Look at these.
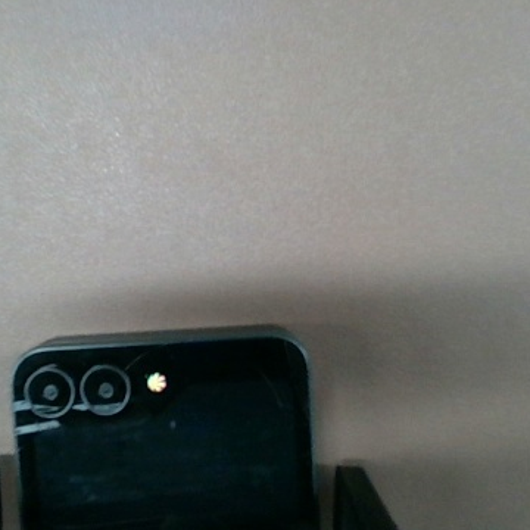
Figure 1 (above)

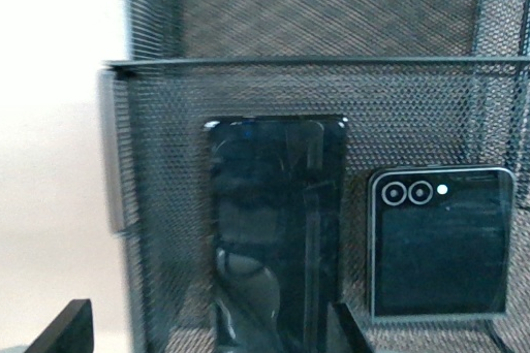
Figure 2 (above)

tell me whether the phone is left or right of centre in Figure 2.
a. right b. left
a.
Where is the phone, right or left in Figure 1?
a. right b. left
b.
